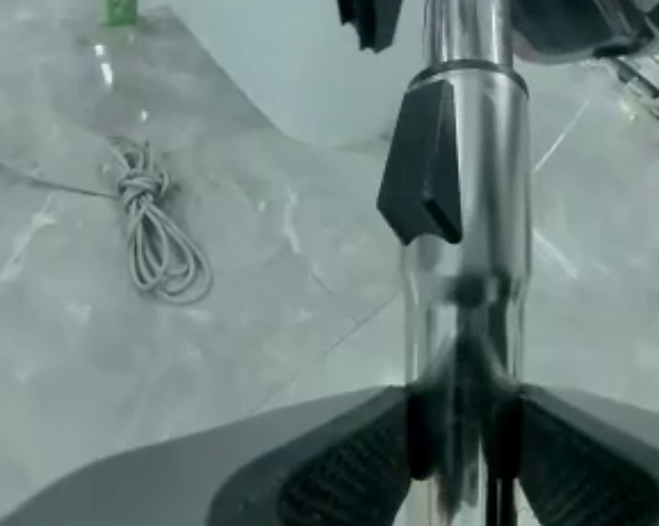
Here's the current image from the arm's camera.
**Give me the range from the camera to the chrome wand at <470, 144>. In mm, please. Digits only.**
95

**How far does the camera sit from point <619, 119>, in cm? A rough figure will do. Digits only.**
146

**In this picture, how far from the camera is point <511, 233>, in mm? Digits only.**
93

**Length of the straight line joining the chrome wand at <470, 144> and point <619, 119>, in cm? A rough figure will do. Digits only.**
229

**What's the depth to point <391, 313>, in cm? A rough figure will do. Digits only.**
48

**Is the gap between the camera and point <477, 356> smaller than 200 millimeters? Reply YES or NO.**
YES

